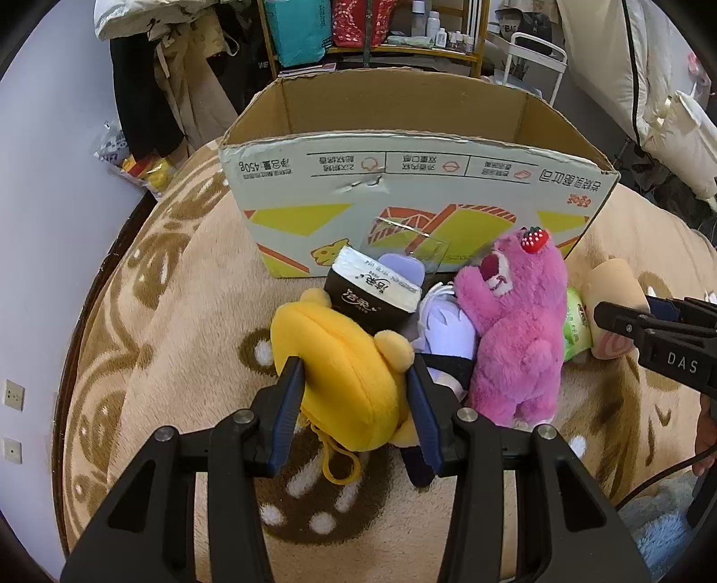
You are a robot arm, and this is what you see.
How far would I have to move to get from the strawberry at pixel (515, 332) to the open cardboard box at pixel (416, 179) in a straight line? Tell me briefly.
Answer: roughly 8.8 centimetres
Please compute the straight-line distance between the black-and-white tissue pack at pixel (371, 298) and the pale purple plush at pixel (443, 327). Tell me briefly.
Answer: Approximately 3.8 centimetres.
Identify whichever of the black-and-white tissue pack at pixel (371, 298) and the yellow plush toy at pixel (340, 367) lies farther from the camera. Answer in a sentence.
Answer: I'd go with the black-and-white tissue pack.
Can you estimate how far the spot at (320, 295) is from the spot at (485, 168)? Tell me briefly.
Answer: roughly 10.4 centimetres
